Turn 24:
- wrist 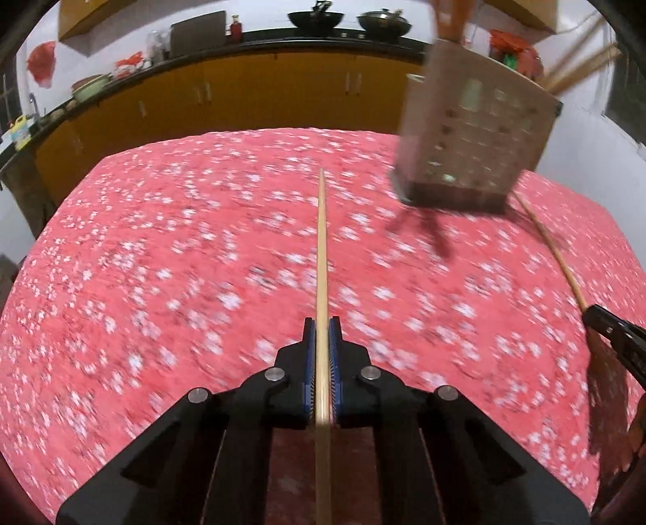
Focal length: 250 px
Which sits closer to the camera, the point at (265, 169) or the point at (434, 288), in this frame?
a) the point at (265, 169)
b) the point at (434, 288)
b) the point at (434, 288)
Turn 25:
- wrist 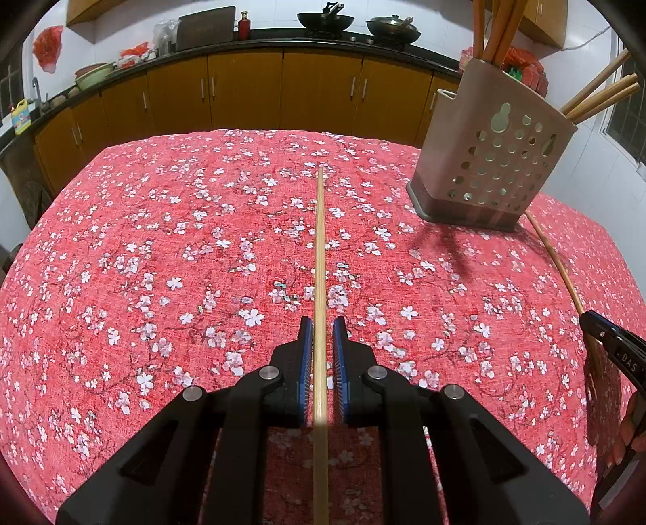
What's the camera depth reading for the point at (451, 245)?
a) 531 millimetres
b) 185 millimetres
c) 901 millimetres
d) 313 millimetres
b) 185 millimetres
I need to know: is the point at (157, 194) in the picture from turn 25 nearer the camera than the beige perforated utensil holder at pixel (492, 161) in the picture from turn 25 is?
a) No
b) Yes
a) No
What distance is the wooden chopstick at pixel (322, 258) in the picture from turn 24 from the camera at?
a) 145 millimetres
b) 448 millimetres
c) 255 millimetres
a) 145 millimetres
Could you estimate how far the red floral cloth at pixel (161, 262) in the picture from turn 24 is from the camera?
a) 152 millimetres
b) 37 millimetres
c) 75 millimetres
a) 152 millimetres
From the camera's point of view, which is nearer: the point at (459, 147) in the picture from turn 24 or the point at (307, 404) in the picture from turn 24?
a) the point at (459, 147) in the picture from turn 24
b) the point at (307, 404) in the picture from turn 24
b) the point at (307, 404) in the picture from turn 24
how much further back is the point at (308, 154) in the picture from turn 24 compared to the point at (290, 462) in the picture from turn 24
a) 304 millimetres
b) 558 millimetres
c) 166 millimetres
c) 166 millimetres
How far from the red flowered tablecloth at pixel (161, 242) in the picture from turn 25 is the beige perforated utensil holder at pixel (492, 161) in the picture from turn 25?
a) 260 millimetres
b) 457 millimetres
a) 260 millimetres
